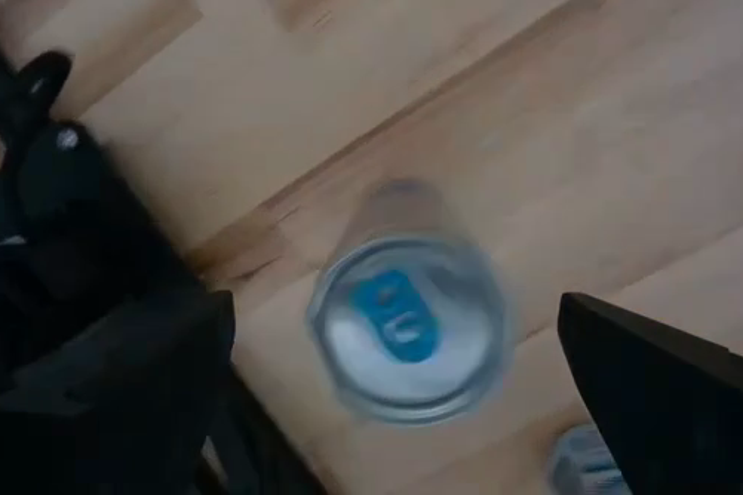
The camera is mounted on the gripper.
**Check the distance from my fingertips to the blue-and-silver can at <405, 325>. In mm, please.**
10 millimeters

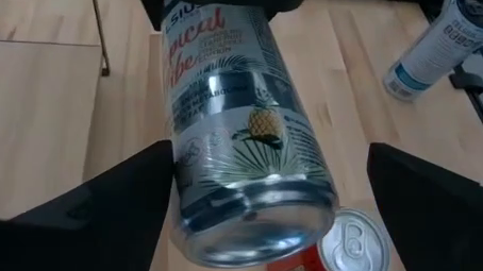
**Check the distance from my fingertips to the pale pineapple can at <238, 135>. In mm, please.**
16 millimeters

